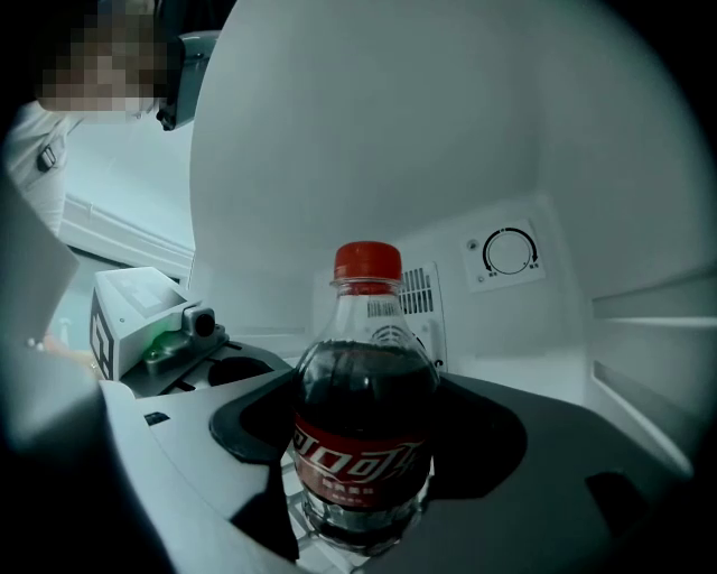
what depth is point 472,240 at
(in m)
0.138
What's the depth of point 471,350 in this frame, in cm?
12.6
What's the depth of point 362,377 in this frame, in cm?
7.3
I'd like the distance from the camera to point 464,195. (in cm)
12.4
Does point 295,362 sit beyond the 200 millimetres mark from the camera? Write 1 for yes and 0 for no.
1
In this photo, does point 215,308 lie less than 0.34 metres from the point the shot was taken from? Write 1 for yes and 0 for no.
1
